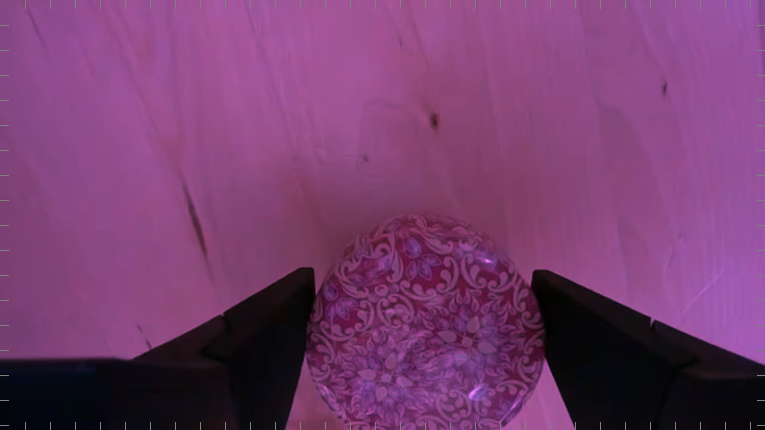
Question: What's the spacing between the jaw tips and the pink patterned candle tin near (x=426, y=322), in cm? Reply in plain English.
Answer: approx 1.9 cm

